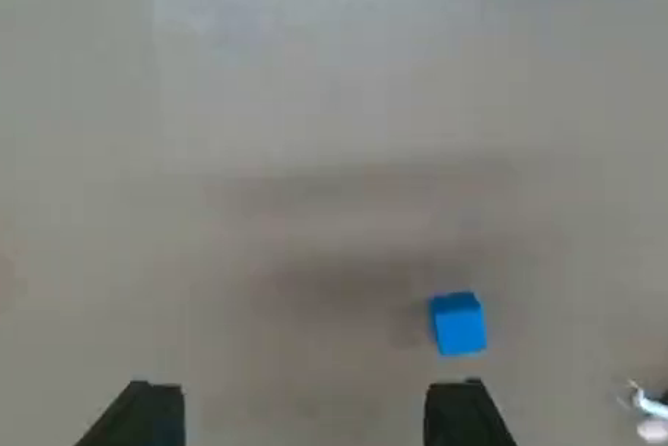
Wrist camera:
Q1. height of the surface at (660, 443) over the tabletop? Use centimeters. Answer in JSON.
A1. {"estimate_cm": 0.0}

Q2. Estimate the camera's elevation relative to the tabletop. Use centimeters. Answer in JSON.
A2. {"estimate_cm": 42.3}

